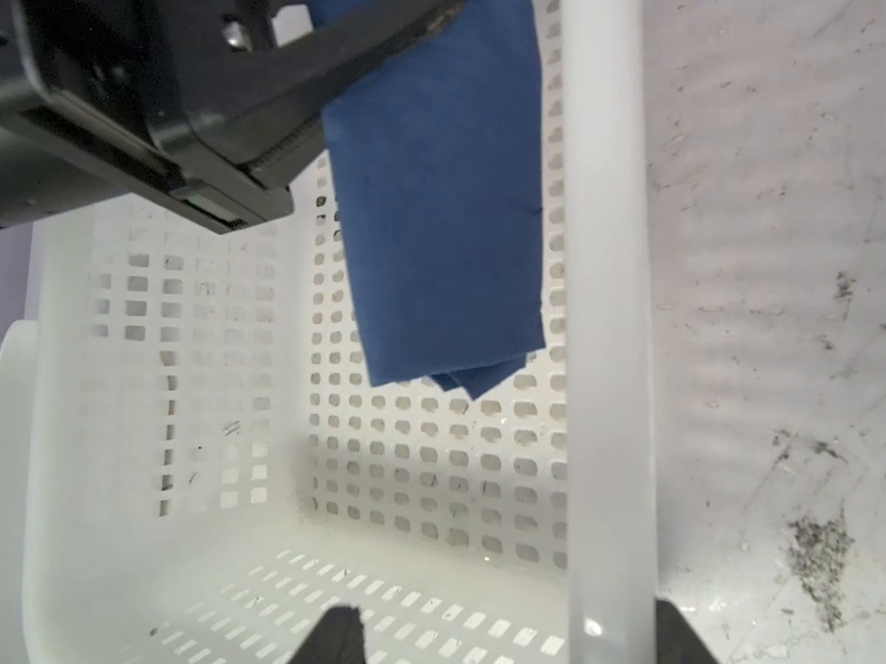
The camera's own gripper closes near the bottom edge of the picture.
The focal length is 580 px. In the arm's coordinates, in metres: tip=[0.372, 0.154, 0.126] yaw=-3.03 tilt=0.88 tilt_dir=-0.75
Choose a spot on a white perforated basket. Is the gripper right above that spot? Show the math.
White perforated basket: at (248, 488)
Spot straight below the gripper: (701, 522)
Gap right in the image ≈ -0.221 m
Gap up in the image ≈ -0.005 m, ignoring height (the point only appears above the landing spot because of the viewpoint)
Image right, in the arm's axes = (cos(yaw), sin(yaw)) = (cos(-3.03), sin(-3.03)) = (-0.994, -0.111)
Image up, in the arm's axes = (-sin(yaw), cos(yaw)) = (0.111, -0.994)
Move = gap right × image right + gap up × image up = -0.221 × (-0.994, -0.111) + (-0.005) × (0.111, -0.994) = (0.219, 0.030) m
Target = tip + move = (0.372, 0.154) + (0.219, 0.030) = (0.591, 0.184) m
Length of the move = √(0.219² + 0.030²) = 0.221 m
Lined up (within 0.02 m)? 0.221 ≥ 0.02, so no
